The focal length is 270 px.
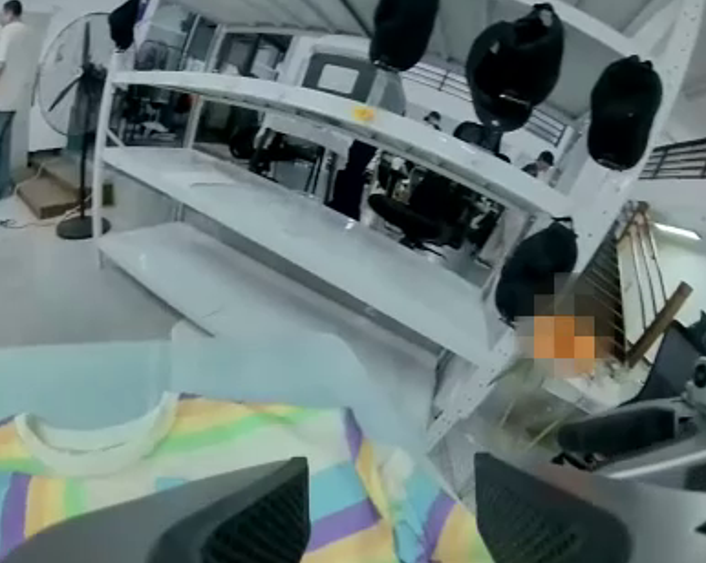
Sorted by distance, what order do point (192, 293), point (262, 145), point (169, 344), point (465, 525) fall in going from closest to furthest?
point (465, 525) → point (169, 344) → point (192, 293) → point (262, 145)

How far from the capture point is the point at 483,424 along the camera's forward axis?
121.4cm

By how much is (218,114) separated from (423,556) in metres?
6.501

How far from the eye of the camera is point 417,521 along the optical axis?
0.617 feet

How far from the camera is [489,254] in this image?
3614 millimetres

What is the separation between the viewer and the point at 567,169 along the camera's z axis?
2.801ft

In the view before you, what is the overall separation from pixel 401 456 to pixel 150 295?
5.039 ft

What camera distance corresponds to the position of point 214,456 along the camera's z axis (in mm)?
209

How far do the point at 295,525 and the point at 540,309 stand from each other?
614mm

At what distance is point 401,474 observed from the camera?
0.800 ft

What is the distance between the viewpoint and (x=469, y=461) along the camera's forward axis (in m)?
0.988

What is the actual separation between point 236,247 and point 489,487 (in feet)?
5.973

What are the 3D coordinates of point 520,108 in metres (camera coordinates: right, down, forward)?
(0.324, -0.366, 0.465)

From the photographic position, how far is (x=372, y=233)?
1249 mm

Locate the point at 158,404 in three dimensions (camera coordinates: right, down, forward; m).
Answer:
(-0.199, 0.115, 0.232)

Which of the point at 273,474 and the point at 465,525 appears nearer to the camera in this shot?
the point at 273,474

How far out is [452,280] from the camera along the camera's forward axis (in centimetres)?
109.9

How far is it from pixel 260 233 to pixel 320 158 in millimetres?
2561

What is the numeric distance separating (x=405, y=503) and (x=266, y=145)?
2.276 metres

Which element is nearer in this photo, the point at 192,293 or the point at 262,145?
the point at 192,293

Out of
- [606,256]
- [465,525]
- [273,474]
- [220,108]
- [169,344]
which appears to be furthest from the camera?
[220,108]

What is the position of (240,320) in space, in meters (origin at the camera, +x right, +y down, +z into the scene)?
(-0.475, 0.156, 1.124)

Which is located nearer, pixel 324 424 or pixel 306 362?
pixel 324 424
